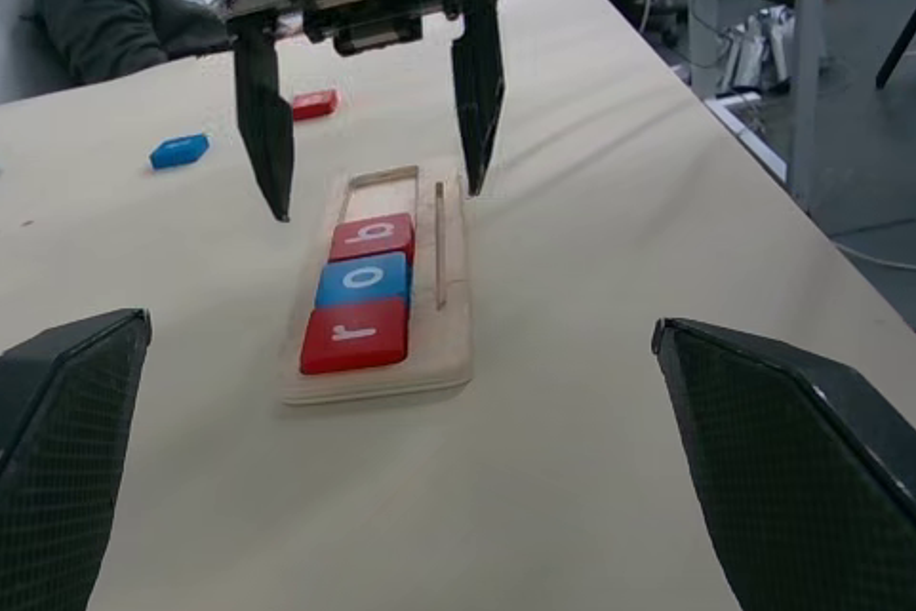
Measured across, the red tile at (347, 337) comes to 31 mm.
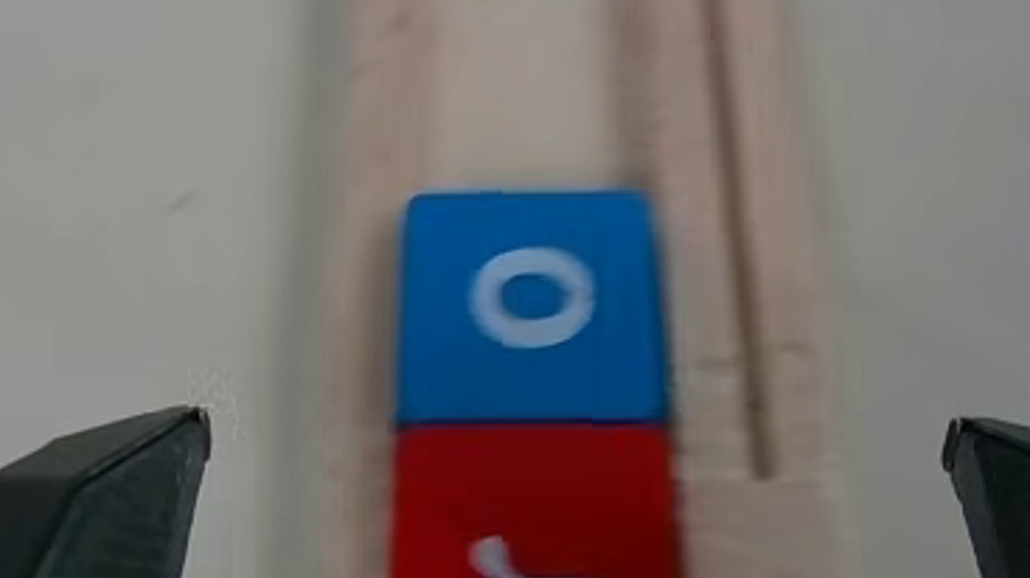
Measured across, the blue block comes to 32 mm.
